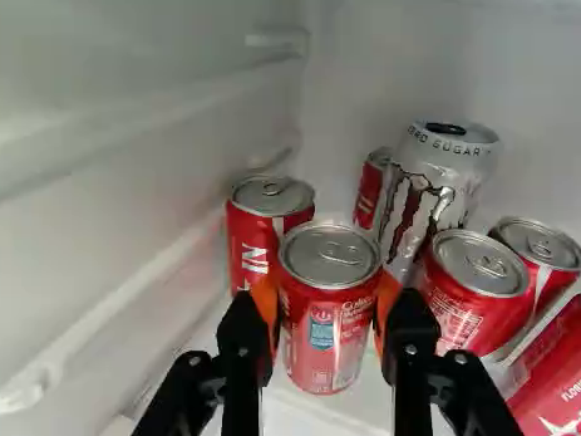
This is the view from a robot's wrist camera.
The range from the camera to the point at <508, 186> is 10.1 in.
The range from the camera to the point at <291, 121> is 11.2 in.
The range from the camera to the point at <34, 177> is 4.2 in.
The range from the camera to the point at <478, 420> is 3.5 in.
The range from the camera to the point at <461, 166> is 6.3 in.
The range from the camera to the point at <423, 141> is 6.5 in.
